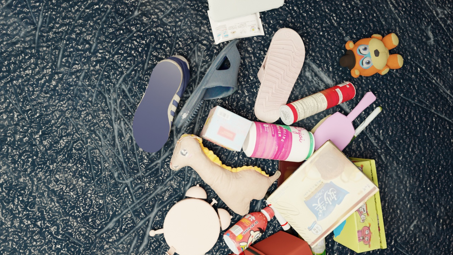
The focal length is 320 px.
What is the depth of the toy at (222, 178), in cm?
77.7
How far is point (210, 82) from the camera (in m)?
0.73
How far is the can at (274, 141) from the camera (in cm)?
81.3
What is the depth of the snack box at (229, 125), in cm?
78.3
